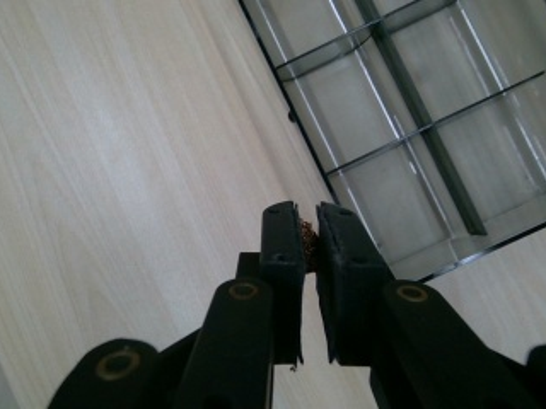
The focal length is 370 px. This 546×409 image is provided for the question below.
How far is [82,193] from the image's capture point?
216 millimetres

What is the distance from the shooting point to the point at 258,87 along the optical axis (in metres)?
0.21

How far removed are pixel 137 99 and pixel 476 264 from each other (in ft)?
0.70

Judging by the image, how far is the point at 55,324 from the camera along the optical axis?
216 mm

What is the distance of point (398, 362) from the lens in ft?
0.20

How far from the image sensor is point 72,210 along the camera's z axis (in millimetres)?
216

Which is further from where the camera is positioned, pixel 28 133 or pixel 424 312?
pixel 28 133

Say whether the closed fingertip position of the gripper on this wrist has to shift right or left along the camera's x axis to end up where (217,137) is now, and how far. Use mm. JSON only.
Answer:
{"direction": "left", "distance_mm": 39}

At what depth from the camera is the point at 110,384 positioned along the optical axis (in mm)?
51

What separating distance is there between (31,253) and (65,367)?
0.07 meters

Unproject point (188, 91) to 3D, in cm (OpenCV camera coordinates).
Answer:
(-4.9, -6.6, 21.4)

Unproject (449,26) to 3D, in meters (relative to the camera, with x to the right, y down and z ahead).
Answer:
(0.098, -0.099, 0.205)

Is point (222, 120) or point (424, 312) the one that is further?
point (222, 120)

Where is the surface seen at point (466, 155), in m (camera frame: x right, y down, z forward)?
(0.106, -0.027, 0.204)

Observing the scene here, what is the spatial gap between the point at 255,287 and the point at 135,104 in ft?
0.58

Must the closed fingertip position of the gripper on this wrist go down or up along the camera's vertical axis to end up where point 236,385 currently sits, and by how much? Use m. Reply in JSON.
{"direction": "down", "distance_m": 0.018}

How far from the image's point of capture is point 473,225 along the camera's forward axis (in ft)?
0.65

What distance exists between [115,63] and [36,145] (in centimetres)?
6.8

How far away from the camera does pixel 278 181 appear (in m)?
0.21

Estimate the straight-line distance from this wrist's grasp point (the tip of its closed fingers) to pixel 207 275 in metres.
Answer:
0.11

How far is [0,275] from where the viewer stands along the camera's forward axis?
21.8 cm

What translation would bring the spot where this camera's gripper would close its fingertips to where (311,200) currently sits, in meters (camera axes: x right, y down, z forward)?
(0.014, -0.009, 0.097)

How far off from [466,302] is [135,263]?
18.7cm

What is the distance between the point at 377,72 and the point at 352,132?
3.6cm
